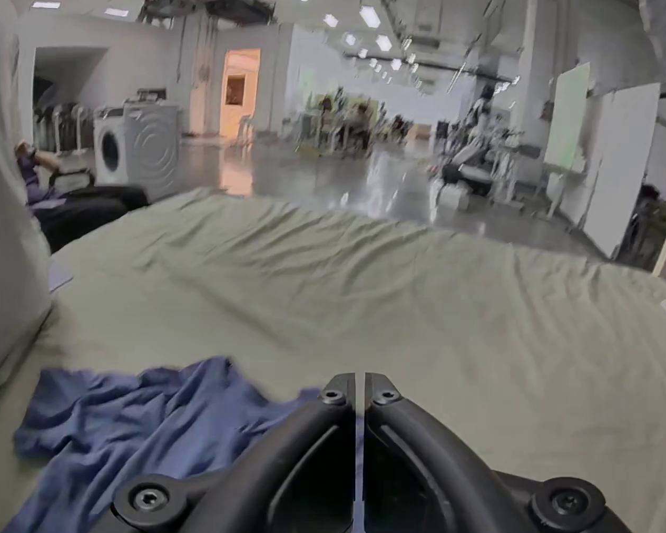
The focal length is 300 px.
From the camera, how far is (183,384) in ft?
1.105

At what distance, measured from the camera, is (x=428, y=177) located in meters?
4.322

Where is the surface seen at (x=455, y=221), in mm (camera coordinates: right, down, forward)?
(1141, -417, 2623)

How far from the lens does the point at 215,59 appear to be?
5846 mm

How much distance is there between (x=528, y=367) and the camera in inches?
15.87

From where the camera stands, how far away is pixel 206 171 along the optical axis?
371.5cm

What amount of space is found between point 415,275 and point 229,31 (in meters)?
7.942

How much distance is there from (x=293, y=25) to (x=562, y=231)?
6791 millimetres

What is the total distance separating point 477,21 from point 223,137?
22.249 feet

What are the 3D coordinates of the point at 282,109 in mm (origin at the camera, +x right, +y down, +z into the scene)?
(-1217, -3539, 6168)

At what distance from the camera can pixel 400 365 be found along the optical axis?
41.1 centimetres

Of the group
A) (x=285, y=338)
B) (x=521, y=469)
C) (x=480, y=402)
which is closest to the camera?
(x=521, y=469)

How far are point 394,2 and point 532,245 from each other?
6878 millimetres

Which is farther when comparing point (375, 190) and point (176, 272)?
point (375, 190)

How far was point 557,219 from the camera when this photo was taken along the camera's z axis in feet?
10.241

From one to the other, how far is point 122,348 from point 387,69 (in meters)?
7.857

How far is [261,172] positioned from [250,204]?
3.094m

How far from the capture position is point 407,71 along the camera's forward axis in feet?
20.195

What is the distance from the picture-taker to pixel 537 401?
0.339 meters

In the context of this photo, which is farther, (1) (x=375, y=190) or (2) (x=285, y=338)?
(1) (x=375, y=190)

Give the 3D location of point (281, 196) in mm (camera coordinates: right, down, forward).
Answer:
(-525, -700, 2953)

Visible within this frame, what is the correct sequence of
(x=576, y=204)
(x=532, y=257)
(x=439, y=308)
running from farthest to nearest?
(x=576, y=204), (x=532, y=257), (x=439, y=308)

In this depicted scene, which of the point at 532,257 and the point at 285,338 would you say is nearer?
the point at 285,338
